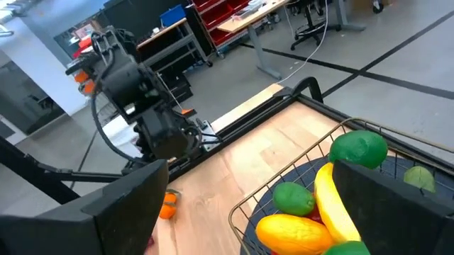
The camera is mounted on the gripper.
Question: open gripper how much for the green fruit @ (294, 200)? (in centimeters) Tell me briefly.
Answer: The green fruit @ (294, 200) has a width of 6 cm.

